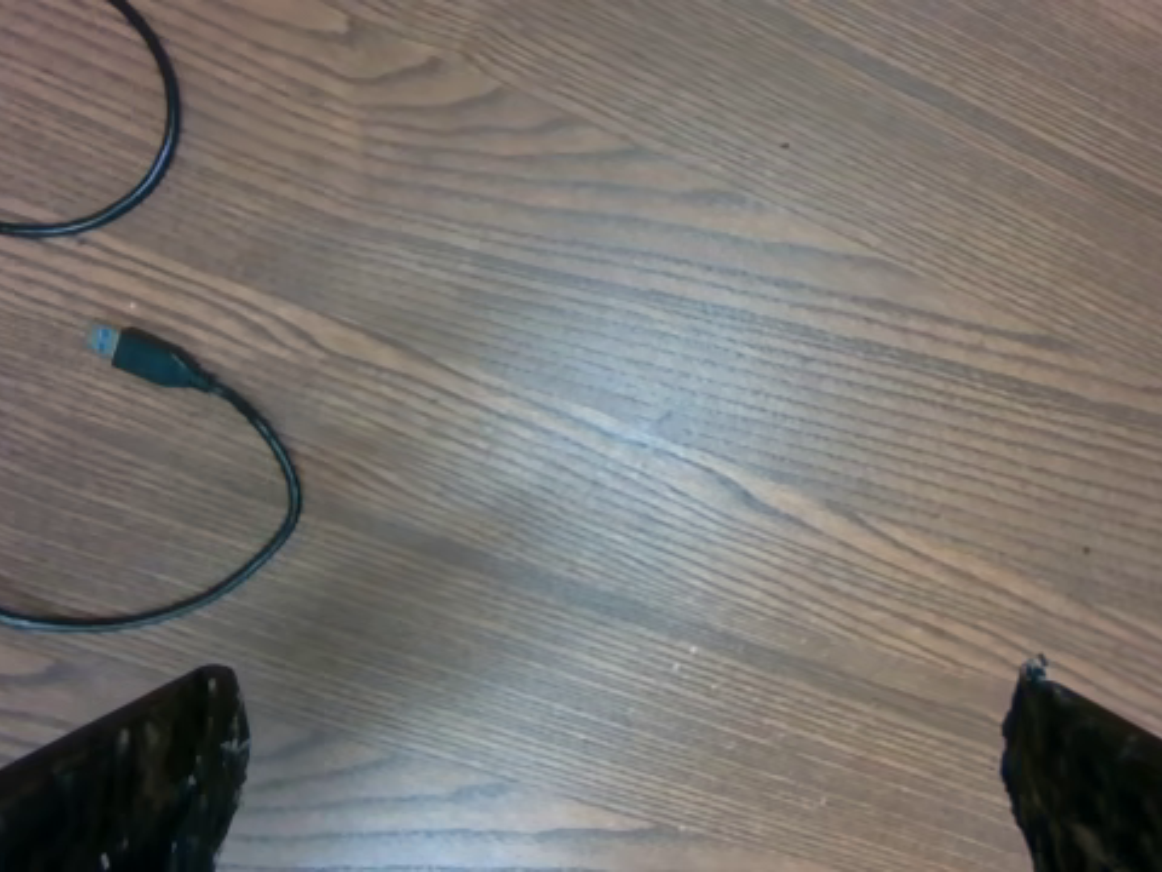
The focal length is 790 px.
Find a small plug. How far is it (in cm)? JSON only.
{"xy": [141, 352], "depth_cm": 29.9}
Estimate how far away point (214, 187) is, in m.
0.32
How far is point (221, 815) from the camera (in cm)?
9.0
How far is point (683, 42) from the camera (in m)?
0.36
